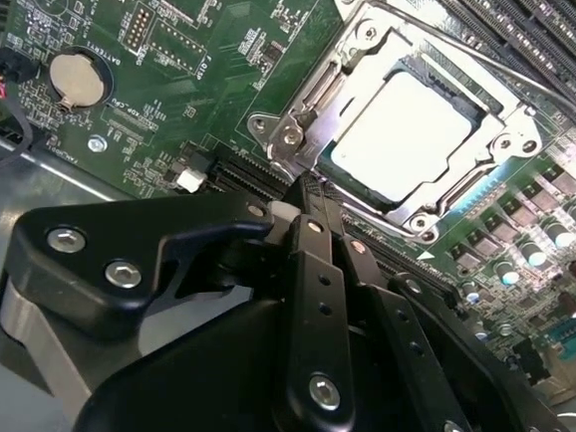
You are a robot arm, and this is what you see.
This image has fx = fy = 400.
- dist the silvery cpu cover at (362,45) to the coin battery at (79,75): 4 in
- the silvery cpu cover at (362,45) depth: 5 in
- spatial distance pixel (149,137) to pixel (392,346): 5 in
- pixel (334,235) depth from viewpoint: 5 in
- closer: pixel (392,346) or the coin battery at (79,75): Pixel (392,346)
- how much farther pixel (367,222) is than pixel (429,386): 4 in
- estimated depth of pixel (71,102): 6 in
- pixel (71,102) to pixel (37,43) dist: 1 in
